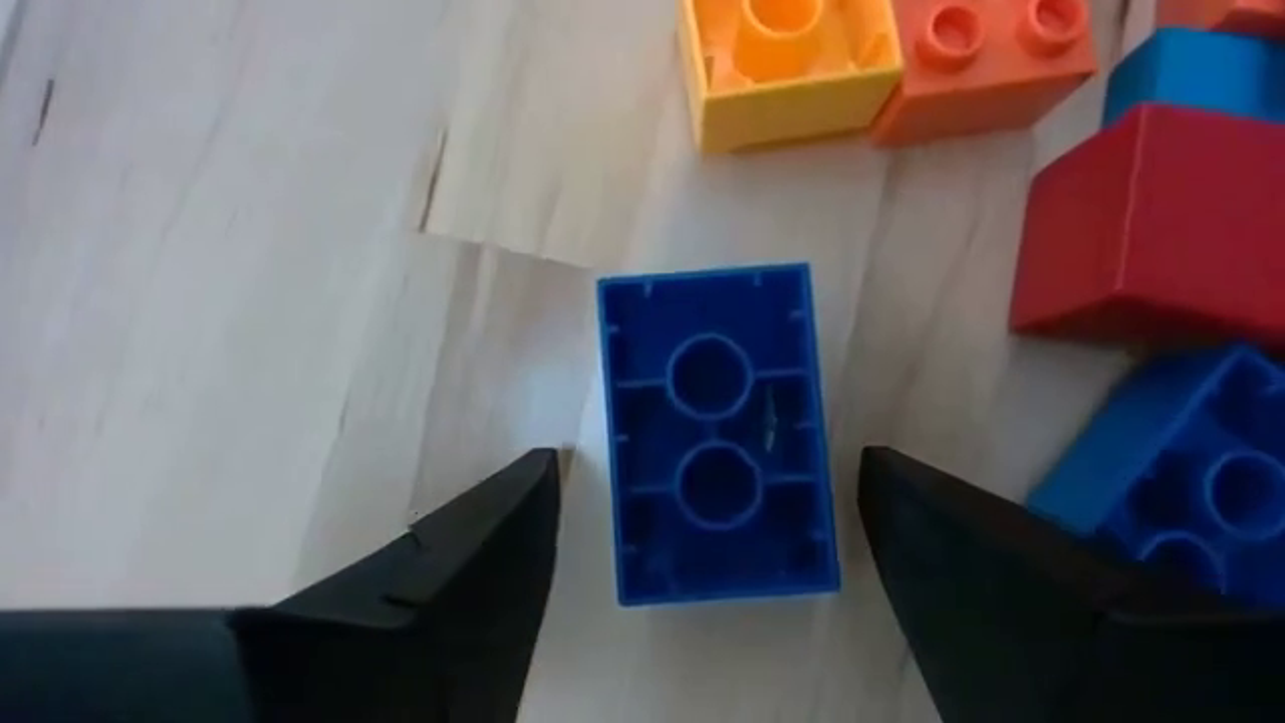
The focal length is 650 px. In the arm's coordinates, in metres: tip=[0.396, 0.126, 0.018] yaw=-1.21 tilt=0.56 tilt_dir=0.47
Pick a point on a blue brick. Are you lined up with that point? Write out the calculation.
Blue brick: pixel (721, 430)
Spot straight below the gripper: (708, 480)
Error right in the image ≈ 0.002 m
Error up in the image ≈ 0.007 m
Image right, in the arm's axes = (cos(yaw), sin(yaw)) = (cos(-1.21), sin(-1.21)) = (0.353, -0.936)
Image up, in the arm's axes = (-sin(yaw), cos(yaw)) = (0.936, 0.353)
Move = error right × image right + error up × image up = 0.002 × (0.353, -0.936) + 0.007 × (0.936, 0.353) = (0.007, 0.001) m
Goal = tip + move = (0.396, 0.126) + (0.007, 0.001) = (0.403, 0.127) m
Length of the move = √(0.007² + 0.001²) = 0.007 m
Lined up (within 0.02 m)? 0.007 < 0.02, so yes
